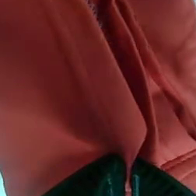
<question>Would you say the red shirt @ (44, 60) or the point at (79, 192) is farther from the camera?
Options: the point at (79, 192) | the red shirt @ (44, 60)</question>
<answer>the red shirt @ (44, 60)</answer>
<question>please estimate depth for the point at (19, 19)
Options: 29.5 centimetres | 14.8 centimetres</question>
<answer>14.8 centimetres</answer>
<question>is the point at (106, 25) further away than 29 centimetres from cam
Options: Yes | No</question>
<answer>No</answer>
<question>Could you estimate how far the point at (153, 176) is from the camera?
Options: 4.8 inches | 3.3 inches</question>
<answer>4.8 inches</answer>
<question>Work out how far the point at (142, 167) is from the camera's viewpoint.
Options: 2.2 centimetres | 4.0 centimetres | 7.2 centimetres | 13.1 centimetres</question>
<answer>13.1 centimetres</answer>
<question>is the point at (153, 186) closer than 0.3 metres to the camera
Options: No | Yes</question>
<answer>Yes</answer>
